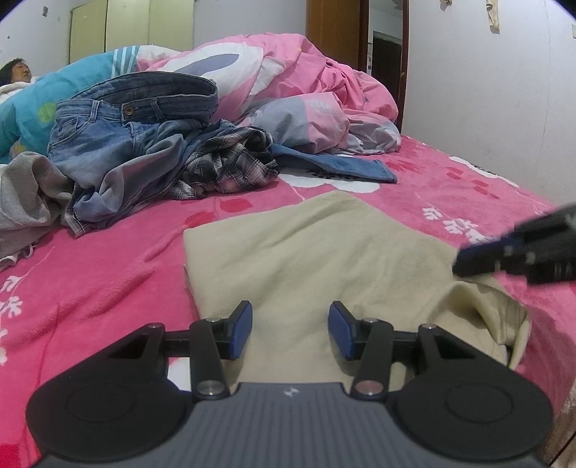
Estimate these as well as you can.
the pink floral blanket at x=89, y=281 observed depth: 21.2 centimeters
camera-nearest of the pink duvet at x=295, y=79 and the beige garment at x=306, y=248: the beige garment
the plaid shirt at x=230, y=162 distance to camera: 42.7 centimeters
